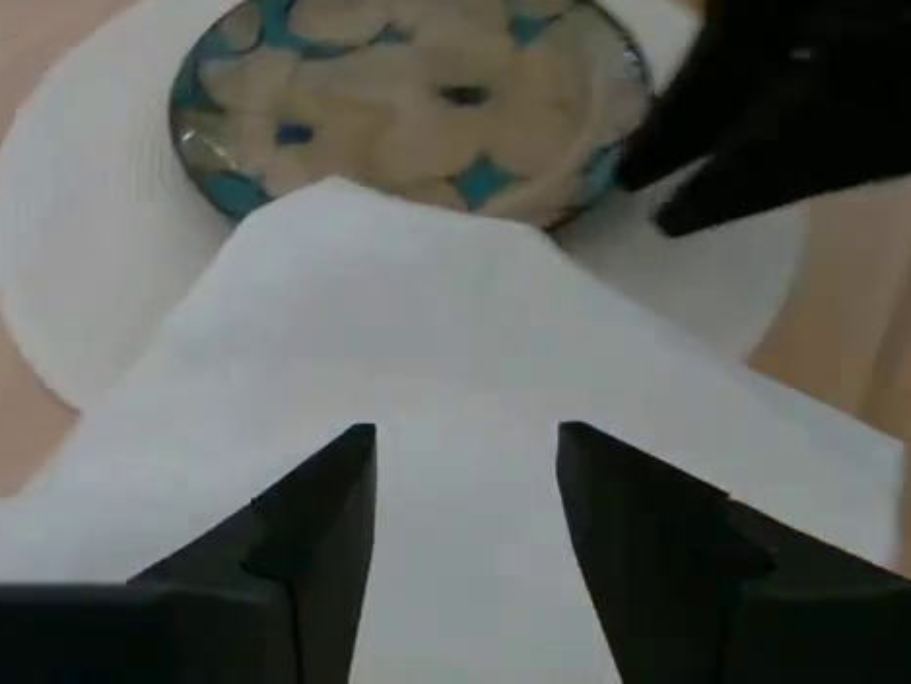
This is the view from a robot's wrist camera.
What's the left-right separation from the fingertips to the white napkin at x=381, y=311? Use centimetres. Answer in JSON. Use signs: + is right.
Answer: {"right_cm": -2.2}
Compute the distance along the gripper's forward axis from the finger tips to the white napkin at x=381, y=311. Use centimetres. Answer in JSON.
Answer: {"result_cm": 14.3}
